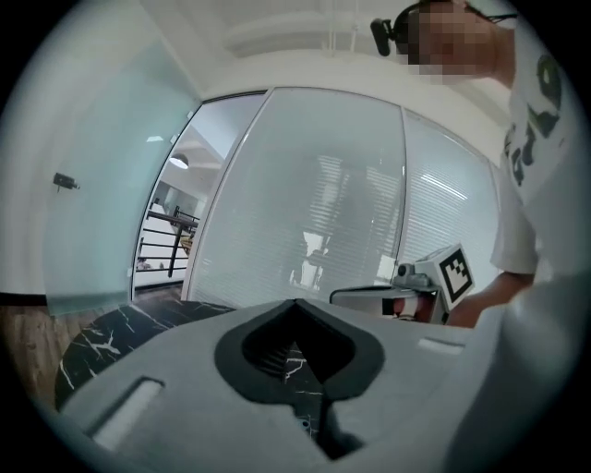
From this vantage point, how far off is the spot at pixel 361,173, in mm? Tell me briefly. The z-distance from the camera to the spot at pixel 361,173 is 700mm.
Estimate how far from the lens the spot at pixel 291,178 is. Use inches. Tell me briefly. The distance between the lens and the spot at pixel 291,178 is 29.6in.
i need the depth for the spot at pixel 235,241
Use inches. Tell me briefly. The camera sees the spot at pixel 235,241 at a depth of 29.5in.
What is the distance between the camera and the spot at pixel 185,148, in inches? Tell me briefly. In this image, the depth of the spot at pixel 185,148 is roughly 88.9in.
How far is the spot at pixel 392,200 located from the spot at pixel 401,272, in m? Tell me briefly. The distance separating the spot at pixel 392,200 and the spot at pixel 401,272 is roughly 0.654m.
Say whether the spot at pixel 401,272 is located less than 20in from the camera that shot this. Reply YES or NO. YES
